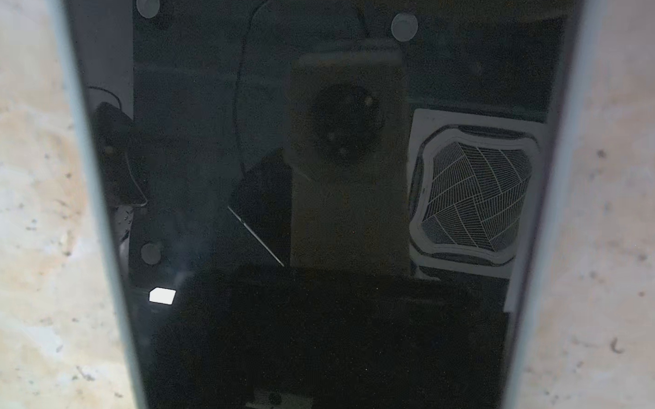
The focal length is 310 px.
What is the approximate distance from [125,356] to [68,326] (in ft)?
0.064

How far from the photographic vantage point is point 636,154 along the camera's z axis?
0.068 meters

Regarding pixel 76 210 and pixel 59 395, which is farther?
pixel 59 395

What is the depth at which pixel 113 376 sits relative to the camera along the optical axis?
0.100 m

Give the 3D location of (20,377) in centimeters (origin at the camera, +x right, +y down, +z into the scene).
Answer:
(-11.1, 5.8, 10.4)

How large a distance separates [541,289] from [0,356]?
0.171m

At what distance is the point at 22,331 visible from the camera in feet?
0.317

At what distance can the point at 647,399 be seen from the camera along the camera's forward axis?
8.8 cm

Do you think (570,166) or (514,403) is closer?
(570,166)

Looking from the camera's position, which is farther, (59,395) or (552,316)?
(59,395)

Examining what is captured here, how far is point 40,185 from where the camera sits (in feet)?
0.257

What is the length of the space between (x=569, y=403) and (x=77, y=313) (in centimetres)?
14.9

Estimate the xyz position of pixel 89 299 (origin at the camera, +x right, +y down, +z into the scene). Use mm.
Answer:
(-72, 27, 90)

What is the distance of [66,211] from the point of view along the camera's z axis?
8.0 cm

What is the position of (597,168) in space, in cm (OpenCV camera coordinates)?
(5.7, -0.7, 6.9)

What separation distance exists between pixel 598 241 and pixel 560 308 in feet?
0.059

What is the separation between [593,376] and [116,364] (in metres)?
0.143

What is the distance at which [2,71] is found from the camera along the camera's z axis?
7.0 cm

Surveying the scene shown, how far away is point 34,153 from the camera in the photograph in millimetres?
76

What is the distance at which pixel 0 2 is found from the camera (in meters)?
0.065

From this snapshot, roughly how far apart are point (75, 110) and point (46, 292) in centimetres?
5.6
